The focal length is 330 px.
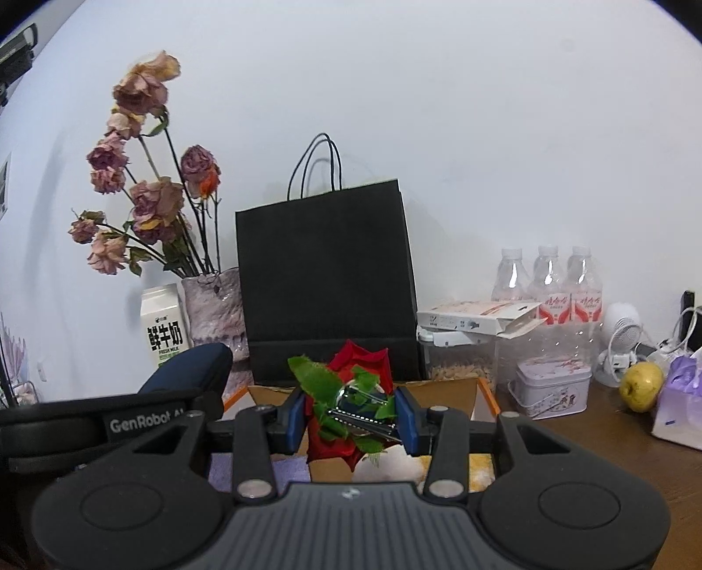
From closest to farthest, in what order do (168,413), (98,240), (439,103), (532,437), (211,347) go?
1. (532,437)
2. (168,413)
3. (211,347)
4. (98,240)
5. (439,103)

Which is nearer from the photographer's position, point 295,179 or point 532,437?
point 532,437

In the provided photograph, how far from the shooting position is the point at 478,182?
0.46m

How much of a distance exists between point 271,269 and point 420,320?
0.723 feet

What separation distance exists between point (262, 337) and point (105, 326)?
62.1cm

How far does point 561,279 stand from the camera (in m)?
0.43

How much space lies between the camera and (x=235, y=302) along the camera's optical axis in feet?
1.60

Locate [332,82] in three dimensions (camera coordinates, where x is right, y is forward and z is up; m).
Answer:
(-0.037, 0.465, 0.411)

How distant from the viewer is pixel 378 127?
1.542 feet

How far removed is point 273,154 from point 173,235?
23.4 cm

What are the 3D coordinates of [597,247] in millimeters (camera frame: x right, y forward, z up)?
(408, 424, 114)

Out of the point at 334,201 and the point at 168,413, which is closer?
the point at 168,413

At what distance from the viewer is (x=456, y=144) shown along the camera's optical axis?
1.472 ft

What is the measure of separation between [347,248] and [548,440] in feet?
1.20

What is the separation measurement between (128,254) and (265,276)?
0.25 m

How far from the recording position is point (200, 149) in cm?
36.4

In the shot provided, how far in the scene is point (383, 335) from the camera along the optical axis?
424 mm

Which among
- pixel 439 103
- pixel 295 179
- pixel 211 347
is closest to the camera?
pixel 211 347

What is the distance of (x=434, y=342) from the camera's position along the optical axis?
40.8 centimetres

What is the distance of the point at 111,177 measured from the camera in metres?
0.40

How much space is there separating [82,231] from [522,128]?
79.9cm

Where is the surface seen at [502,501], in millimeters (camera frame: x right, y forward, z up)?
(28, 49, -35)

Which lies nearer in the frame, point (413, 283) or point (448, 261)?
point (413, 283)
